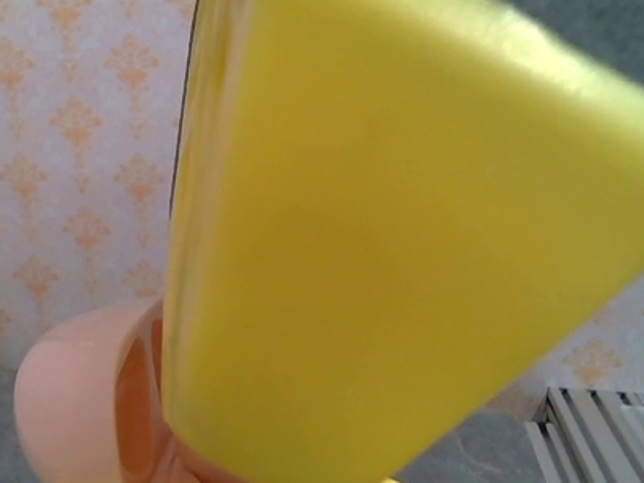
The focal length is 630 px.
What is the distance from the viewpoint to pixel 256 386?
4.3cm

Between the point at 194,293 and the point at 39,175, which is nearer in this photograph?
the point at 194,293

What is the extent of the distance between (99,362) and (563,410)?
689 millimetres

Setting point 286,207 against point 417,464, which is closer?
point 286,207

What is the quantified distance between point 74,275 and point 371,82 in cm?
75.2

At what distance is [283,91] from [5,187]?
75.7 cm

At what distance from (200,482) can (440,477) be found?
1.773 ft

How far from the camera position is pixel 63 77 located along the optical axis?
654 mm

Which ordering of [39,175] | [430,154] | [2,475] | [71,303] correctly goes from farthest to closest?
[71,303] → [39,175] → [2,475] → [430,154]

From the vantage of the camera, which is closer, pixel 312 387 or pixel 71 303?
pixel 312 387

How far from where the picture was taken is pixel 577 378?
713 millimetres

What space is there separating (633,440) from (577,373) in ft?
0.33

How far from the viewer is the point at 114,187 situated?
2.256 feet

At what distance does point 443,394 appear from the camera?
1.66 inches

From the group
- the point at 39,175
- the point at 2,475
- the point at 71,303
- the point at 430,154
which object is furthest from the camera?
the point at 71,303

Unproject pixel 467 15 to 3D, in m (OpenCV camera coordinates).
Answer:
(0.008, -0.013, 0.037)

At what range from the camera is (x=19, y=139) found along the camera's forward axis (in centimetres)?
67.8

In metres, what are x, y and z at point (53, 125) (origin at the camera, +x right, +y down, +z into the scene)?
(-0.296, -0.129, 0.670)

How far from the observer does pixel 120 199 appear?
2.268 feet

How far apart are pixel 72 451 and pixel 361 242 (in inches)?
1.65

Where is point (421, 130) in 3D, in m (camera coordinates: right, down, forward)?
(0.006, -0.006, 0.037)

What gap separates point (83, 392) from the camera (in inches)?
2.44

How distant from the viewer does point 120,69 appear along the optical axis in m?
0.65
